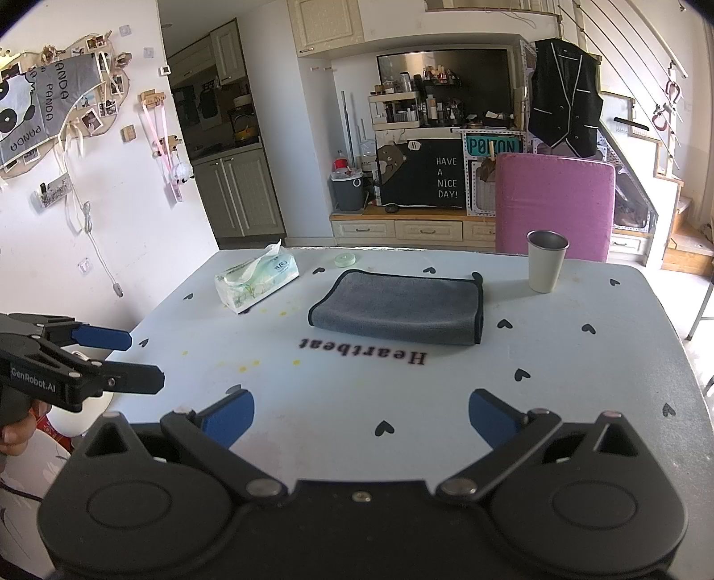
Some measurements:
Which is closer: the cup, the tissue pack? cup
Can you estimate how long the tissue pack is (millimeters)? Number only. 190
